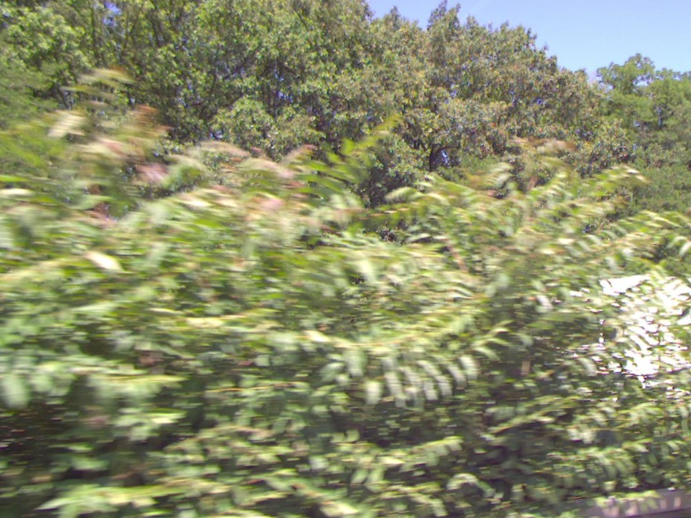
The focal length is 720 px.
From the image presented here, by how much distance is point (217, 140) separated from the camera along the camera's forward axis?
2.66 meters

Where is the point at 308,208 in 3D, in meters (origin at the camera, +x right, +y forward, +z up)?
(-0.14, 3.06, 0.20)

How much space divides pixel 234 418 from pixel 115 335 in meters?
0.46

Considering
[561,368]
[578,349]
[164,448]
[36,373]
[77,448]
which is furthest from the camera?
[561,368]

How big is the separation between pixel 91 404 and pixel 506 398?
167 centimetres

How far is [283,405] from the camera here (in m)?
2.46

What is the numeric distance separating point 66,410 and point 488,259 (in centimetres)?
180

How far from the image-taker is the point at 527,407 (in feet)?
10.2

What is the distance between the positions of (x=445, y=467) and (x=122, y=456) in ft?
4.03

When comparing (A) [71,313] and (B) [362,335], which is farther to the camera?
(B) [362,335]

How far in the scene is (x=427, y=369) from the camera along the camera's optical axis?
105 inches

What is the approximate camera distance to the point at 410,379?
2.51 m

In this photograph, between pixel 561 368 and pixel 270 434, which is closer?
pixel 270 434

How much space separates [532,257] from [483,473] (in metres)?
0.88

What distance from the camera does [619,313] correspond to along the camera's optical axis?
311cm

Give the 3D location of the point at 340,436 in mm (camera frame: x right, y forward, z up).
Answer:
(-17, 2587, -618)

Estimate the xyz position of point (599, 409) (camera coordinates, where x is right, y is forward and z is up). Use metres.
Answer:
(0.99, 2.69, -0.56)

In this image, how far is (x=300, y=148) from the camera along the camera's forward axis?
3205 mm

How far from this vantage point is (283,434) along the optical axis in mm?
2292

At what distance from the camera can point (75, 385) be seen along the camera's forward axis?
222 cm

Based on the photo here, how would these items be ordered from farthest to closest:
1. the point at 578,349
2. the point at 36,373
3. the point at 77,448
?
the point at 578,349 → the point at 77,448 → the point at 36,373

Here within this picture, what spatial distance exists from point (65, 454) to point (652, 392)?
8.67 ft

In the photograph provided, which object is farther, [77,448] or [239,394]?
[77,448]
